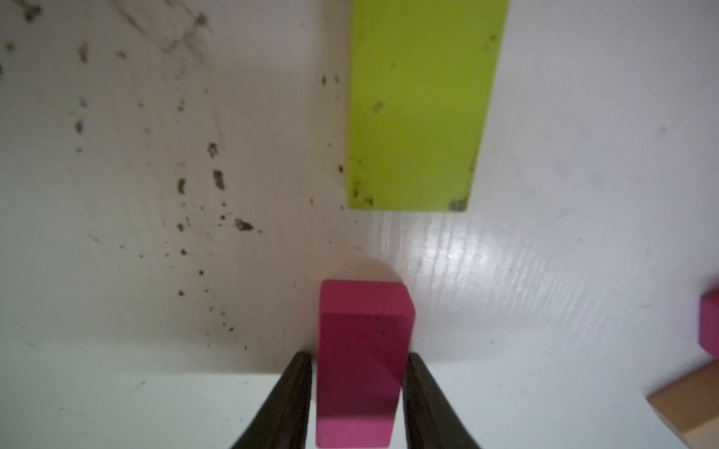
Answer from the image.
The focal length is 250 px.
- Determine whether the pink block @ (365, 311) is within 20 mm of the end-effector fingertips. Return a boolean.
= False
